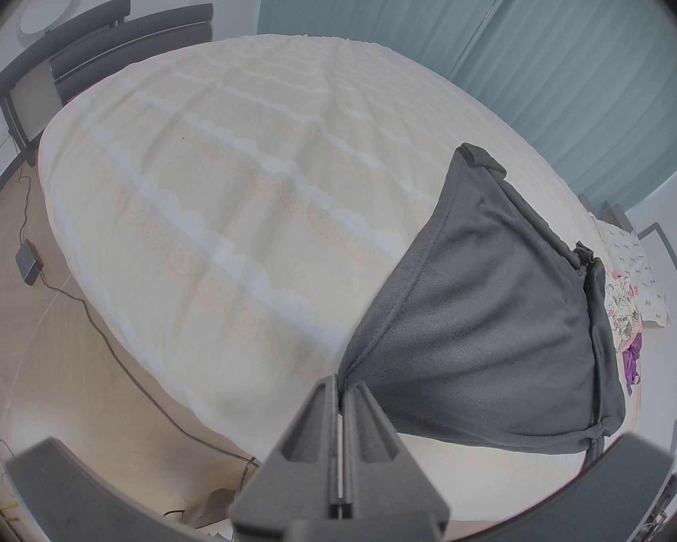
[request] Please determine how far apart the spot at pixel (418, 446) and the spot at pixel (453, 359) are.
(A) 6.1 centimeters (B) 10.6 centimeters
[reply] A
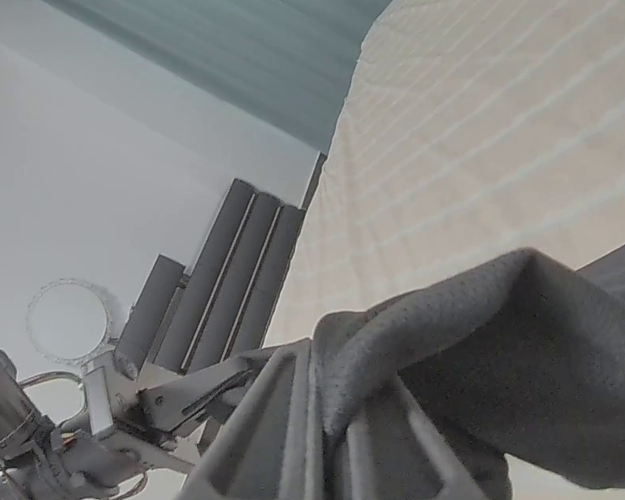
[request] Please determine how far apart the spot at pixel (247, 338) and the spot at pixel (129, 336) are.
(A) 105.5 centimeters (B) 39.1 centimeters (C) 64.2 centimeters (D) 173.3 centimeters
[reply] C
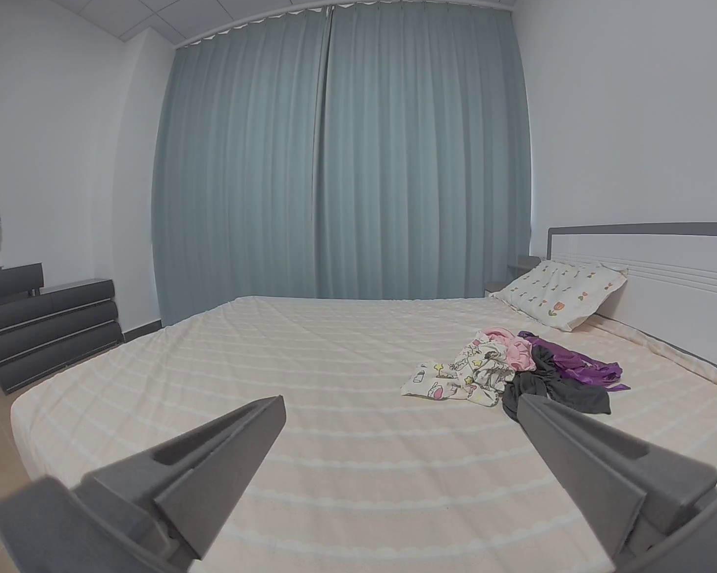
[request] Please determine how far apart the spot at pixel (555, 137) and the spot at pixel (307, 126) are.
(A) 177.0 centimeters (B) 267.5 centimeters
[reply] A
